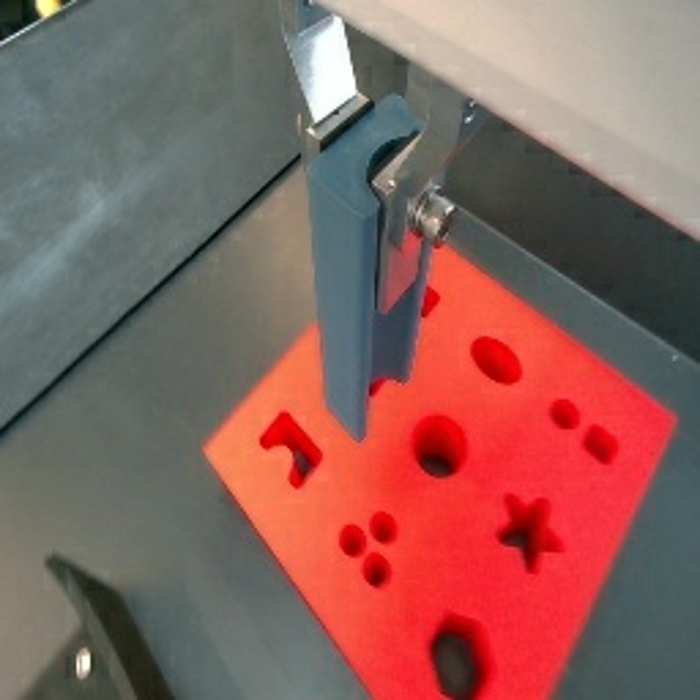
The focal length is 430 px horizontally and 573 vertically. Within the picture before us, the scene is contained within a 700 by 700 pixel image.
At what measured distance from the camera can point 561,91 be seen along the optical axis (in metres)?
0.065

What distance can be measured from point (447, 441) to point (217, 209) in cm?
30.9

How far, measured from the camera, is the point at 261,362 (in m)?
0.388

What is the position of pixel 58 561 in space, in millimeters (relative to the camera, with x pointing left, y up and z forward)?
(169, -95, 252)

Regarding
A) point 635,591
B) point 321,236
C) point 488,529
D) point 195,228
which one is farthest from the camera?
point 195,228

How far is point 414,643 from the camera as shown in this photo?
0.237 m

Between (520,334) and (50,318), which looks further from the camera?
(50,318)

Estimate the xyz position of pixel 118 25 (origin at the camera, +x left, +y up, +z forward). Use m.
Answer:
(0.226, 0.246, 0.427)

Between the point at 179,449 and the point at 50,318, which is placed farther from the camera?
the point at 50,318

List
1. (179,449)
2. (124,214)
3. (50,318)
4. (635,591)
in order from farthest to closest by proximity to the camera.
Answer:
(124,214) > (50,318) > (179,449) > (635,591)

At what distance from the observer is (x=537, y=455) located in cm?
27.7

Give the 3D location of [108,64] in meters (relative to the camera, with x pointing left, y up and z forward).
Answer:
(0.233, 0.214, 0.421)

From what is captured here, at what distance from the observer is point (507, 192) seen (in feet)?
1.346

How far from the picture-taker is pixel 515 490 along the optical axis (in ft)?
0.881

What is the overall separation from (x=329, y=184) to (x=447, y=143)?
1.36 inches

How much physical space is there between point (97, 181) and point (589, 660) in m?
0.501

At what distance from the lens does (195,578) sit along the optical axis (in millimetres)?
311

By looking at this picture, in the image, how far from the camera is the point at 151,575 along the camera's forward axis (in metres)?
0.314

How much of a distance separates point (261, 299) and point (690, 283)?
1.192ft

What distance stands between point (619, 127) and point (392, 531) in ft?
0.778

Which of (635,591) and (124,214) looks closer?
(635,591)

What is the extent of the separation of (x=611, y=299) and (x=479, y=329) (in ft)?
0.490

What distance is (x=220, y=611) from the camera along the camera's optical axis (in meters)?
0.300
